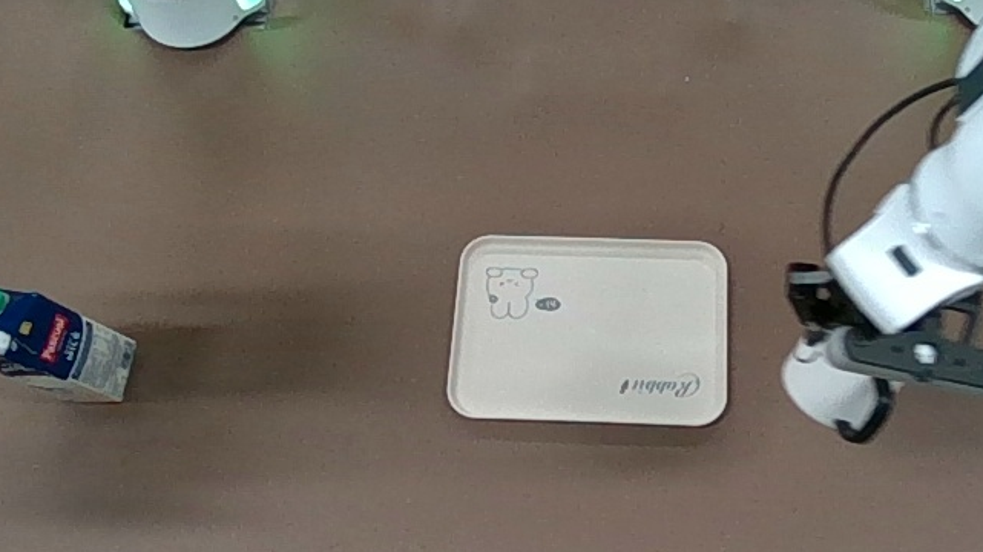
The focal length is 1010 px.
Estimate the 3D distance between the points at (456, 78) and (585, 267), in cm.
30.9
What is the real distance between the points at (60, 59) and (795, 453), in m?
1.03
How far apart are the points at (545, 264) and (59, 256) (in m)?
0.57
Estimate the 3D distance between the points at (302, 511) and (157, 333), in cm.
27.8
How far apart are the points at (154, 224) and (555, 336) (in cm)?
50.3
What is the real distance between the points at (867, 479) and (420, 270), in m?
0.55
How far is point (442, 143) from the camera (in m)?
1.23
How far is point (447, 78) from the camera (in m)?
1.27
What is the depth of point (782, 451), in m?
1.08
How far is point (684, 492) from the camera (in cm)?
107.2
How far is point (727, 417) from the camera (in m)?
1.09
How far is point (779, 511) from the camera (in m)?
1.06
